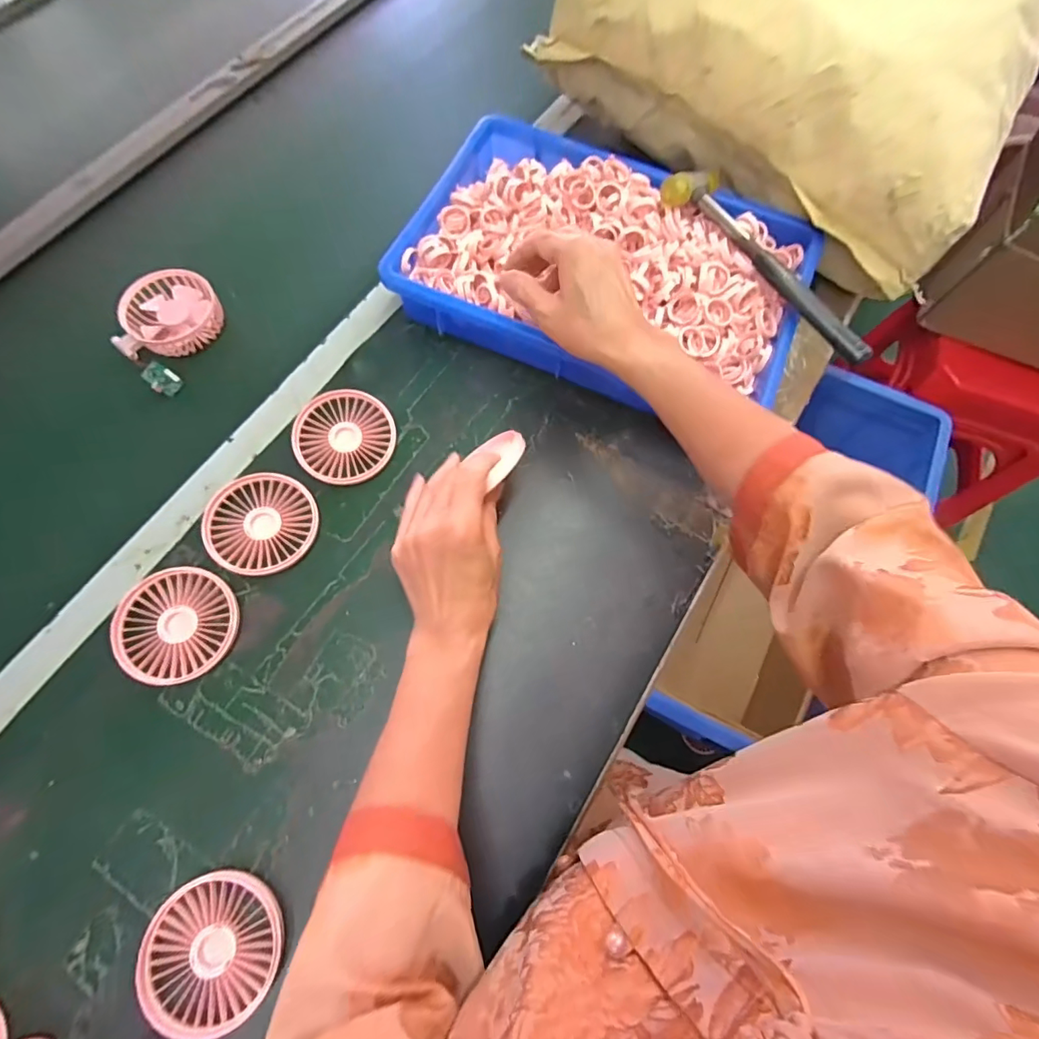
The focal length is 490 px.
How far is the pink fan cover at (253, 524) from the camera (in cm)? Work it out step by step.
Opposite edges: (200, 525), (319, 524)
Real size ≈ 10.2 cm
Apparent size = √((319 − 200)² + (525 − 524)²) = 119 px
Depth = focal length × real size / apparent size = 490 × 10.2 / 119 = 42.0 cm
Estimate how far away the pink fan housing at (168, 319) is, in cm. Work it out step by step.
Opposite edges: (116, 315), (224, 315)
Real size ≈ 11.1 cm
Apparent size = 224 − 116 = 108 px
Depth = focal length × real size / apparent size = 490 × 11.1 / 108 = 50.4 cm
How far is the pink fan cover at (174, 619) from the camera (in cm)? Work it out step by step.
Opposite edges: (110, 626), (239, 626)
Real size ≈ 10.3 cm
Apparent size = 239 − 110 = 129 px
Depth = focal length × real size / apparent size = 490 × 10.3 / 129 = 39.1 cm
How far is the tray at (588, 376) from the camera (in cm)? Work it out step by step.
Opposite edges: (417, 209), (794, 339)
Real size ≈ 39.8 cm
Apparent size = √((794 − 417)² + (339 − 209)²) = 399 px
Depth = focal length × real size / apparent size = 490 × 39.8 / 399 = 48.9 cm
